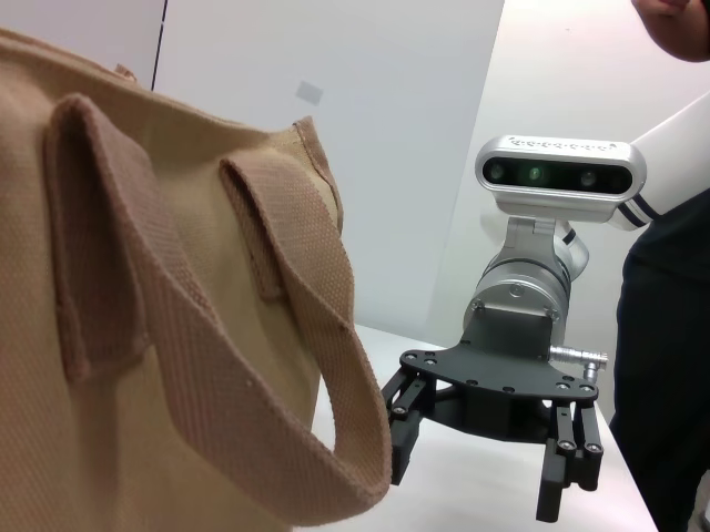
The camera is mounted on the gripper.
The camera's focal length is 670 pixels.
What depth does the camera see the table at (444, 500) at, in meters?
About 0.442 m.
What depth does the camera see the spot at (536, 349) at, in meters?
About 0.343 m.
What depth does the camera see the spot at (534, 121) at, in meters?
About 1.510 m.
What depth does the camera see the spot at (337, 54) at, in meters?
About 0.809 m.
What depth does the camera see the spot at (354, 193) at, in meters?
About 0.837 m.
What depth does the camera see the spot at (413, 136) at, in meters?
About 0.814 m.
